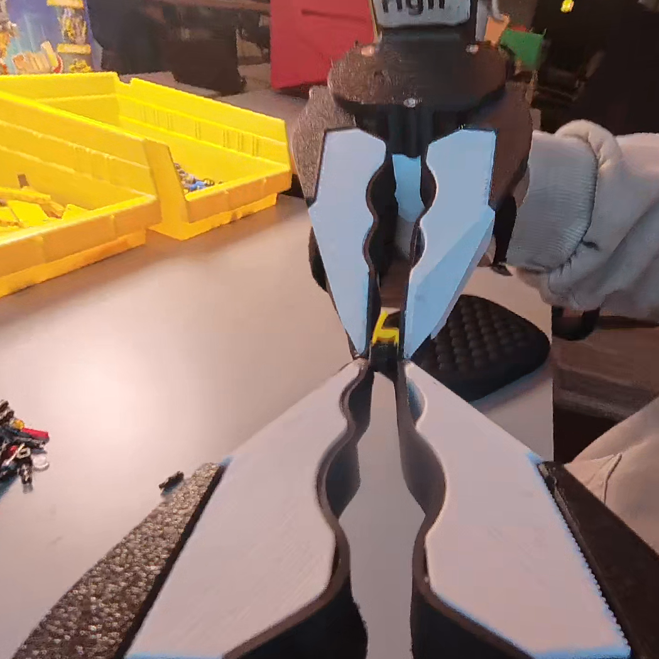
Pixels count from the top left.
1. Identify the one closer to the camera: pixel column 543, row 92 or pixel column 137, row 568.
pixel column 137, row 568
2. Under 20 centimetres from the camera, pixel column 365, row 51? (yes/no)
no
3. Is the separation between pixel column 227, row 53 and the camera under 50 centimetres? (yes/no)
no
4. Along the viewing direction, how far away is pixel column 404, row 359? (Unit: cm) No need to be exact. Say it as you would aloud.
fifteen centimetres
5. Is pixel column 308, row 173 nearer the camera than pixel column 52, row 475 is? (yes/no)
yes
